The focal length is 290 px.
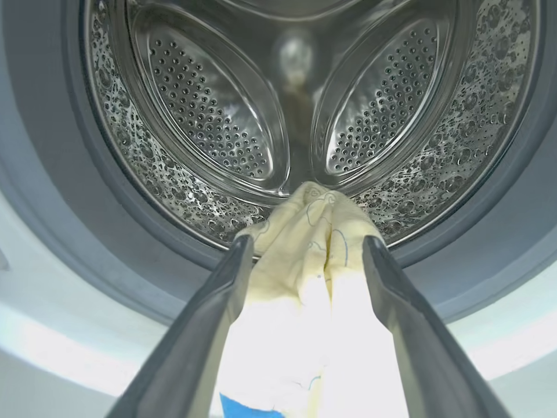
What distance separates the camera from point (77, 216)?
0.160m

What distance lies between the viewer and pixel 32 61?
5.10 inches

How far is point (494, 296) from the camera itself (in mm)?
183

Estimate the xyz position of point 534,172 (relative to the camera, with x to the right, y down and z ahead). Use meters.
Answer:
(0.179, -0.026, 0.179)

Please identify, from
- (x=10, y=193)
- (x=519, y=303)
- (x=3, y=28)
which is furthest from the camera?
(x=519, y=303)

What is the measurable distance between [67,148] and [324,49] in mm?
369

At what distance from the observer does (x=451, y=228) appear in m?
0.233

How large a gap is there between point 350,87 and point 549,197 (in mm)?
347

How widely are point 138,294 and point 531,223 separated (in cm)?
25.8

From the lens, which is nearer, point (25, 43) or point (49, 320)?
point (25, 43)

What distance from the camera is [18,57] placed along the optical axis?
0.122m

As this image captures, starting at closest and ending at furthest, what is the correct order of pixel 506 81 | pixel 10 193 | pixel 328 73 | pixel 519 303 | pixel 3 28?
pixel 3 28 < pixel 10 193 < pixel 519 303 < pixel 506 81 < pixel 328 73

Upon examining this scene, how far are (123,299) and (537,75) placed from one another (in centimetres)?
31.5

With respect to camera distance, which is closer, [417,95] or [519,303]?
[519,303]

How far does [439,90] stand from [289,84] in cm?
24.9

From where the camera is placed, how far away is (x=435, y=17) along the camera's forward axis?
15.21 inches

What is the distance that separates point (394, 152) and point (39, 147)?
19.20 inches

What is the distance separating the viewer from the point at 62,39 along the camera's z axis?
5.70 inches

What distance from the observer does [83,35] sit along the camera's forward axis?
160mm

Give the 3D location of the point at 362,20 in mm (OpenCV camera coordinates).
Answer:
(120, -270, 384)

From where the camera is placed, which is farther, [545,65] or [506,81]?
[506,81]

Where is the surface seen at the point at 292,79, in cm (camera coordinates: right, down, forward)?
(2.2, -20.1, 43.3)

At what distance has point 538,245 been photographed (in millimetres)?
161
